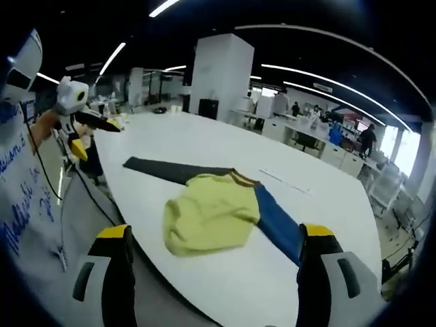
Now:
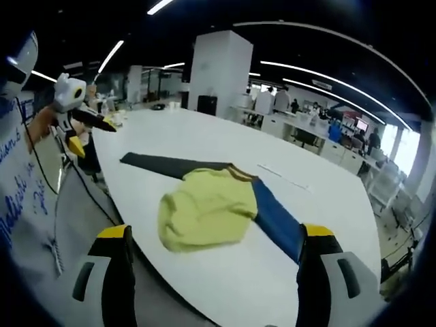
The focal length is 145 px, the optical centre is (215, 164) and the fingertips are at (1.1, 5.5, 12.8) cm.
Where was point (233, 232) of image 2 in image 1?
[236, 237]
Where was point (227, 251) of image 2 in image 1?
[230, 255]
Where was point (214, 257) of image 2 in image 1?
[217, 261]
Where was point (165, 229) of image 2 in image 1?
[170, 235]
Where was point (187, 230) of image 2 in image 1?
[191, 235]
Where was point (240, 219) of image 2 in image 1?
[243, 224]
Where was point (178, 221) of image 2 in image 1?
[183, 227]
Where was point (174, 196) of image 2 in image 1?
[178, 202]
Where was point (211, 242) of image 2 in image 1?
[215, 247]
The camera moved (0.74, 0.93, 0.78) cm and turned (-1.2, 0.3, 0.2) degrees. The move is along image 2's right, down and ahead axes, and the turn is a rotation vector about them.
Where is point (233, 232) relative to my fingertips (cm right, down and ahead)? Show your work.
In image 1: (236, 237)
Lens distortion: small
Corrected for the turn = (236, 237) rotated by (1.2, -0.3, -0.2) degrees = (235, 233)
Shift in x = 235 - 233 = 2 px, too small to triangulate
Depth ~ 31.8 cm
Right of the camera ~ 4.3 cm
Down from the camera ~ 16.4 cm
Offset = (right, down, depth) - fingertips = (4.3, 16.4, 31.8) - (1.1, 5.5, 12.8) = (3.2, 10.9, 19.0) cm
Between the fingers? no
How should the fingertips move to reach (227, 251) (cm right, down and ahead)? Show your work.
In image 1: (230, 255)
Lens distortion: too large to triangulate
Depth ~ 27.7 cm
Right of the camera ~ 2.6 cm
Down from the camera ~ 19.3 cm
Offset = (right, down, depth) - fingertips = (2.6, 19.3, 27.7) - (1.1, 5.5, 12.8) = (1.5, 13.8, 14.9) cm
Between the fingers? no
